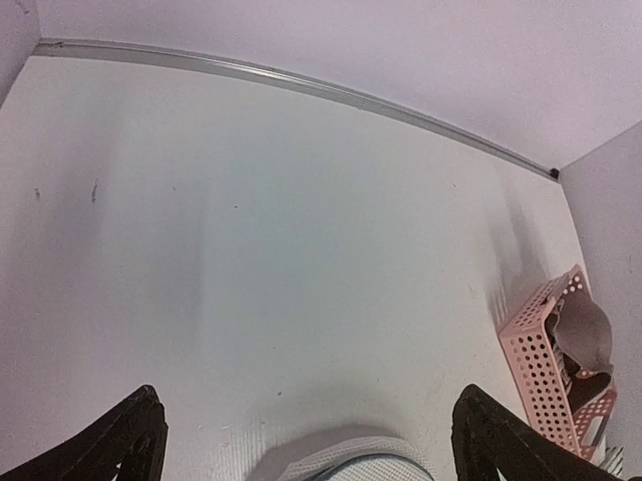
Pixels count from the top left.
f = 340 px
Please tell me the depth of the pink perforated basket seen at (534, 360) as seen from the camera. I need it in mm.
377 mm
Left or right of the gripper: the pink perforated basket?
right
